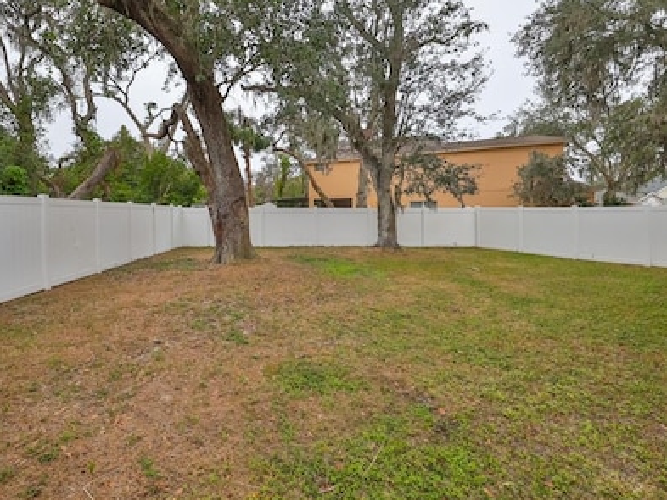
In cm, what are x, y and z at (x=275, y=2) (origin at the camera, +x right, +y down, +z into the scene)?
(-95, -395, 610)

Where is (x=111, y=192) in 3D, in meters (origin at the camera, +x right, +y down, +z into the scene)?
(-9.58, -2.49, 16.26)

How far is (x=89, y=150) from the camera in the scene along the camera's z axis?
38.7ft

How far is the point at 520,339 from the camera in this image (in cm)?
451

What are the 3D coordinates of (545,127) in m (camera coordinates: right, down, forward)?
(9.10, -5.52, 19.05)

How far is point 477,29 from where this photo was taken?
35.1ft

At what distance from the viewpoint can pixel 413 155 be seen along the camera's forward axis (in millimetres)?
13156

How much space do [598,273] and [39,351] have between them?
9.40 metres

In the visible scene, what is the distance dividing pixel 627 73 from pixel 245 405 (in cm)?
1143

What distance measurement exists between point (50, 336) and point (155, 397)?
5.86 ft

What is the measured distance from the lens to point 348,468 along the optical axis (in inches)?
90.4

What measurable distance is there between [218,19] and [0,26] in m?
8.94

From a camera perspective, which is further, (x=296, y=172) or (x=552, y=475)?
(x=296, y=172)

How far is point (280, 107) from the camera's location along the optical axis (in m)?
10.0

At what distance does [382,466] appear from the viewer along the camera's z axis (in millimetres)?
2345

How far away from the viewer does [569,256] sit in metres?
11.8

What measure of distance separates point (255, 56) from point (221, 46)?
68cm

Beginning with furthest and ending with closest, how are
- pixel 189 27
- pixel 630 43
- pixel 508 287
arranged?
pixel 630 43 → pixel 508 287 → pixel 189 27

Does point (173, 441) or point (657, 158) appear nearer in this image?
point (173, 441)

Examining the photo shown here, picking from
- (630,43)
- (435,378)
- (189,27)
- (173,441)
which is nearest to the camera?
(173,441)

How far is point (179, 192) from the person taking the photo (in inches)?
752

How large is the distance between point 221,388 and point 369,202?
63.1 ft

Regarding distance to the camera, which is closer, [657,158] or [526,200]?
[657,158]
